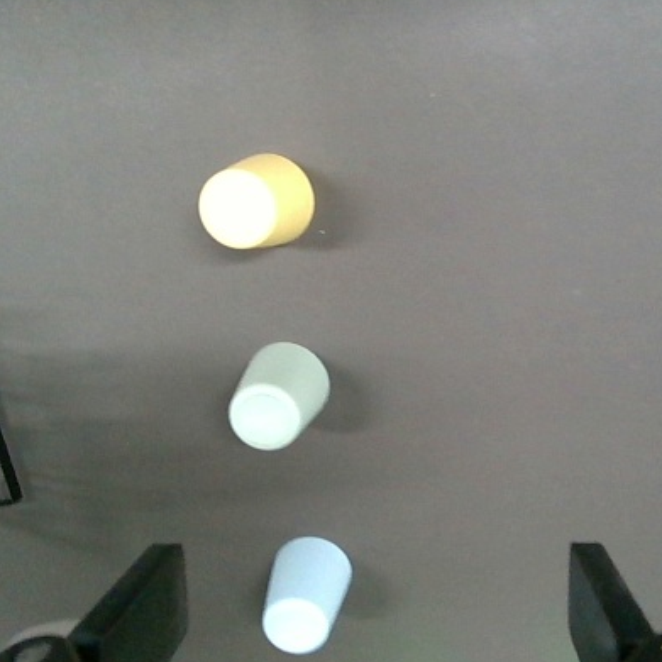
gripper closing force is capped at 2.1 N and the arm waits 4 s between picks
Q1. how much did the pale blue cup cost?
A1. can't tell from the photo

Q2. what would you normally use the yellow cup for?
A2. holding drinks

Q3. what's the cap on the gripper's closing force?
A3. 2.1 N

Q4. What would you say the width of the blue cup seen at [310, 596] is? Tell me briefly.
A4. 6.9 centimetres or so.

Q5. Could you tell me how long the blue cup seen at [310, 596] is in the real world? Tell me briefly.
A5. close to 10.8 centimetres

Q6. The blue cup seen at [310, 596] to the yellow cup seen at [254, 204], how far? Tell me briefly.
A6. Roughly 33.1 centimetres in a straight line.

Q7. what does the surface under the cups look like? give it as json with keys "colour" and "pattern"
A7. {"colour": "grey", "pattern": "plain"}

